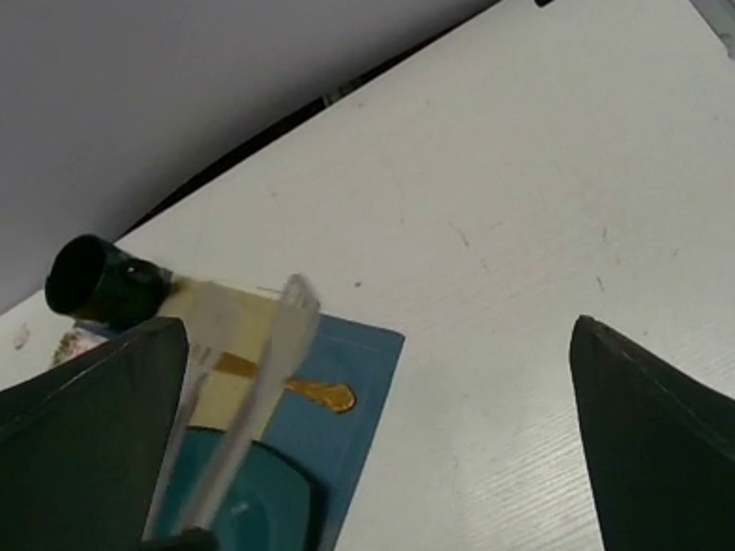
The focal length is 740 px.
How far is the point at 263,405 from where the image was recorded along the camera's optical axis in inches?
27.81

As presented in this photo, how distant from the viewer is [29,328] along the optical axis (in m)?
0.922

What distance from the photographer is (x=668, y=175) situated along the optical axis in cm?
59.3

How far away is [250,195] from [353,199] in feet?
0.449

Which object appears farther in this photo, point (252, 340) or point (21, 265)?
point (21, 265)

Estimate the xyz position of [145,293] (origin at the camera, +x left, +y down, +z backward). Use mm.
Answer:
(236, 19, -797)

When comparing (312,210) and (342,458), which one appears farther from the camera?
(312,210)

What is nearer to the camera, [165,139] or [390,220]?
[390,220]

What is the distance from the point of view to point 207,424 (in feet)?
2.396

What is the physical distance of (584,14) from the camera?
27.23 inches

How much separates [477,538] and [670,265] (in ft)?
0.858

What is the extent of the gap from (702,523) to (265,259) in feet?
2.315

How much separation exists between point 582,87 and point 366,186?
230mm

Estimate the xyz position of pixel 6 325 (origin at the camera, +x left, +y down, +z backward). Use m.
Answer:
(0.455, 0.062, -0.948)

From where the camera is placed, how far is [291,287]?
742 millimetres

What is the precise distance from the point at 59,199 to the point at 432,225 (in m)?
0.443

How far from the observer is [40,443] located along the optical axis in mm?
96

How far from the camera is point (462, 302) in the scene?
0.644m

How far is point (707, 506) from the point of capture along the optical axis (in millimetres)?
84

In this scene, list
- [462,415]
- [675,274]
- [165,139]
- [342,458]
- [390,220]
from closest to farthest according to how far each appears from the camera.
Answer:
[675,274], [462,415], [342,458], [390,220], [165,139]

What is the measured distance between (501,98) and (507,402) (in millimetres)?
295

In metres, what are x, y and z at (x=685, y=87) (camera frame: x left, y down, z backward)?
(-0.274, -0.163, -0.614)

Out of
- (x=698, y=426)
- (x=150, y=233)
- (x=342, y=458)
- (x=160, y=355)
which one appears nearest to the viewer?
(x=698, y=426)
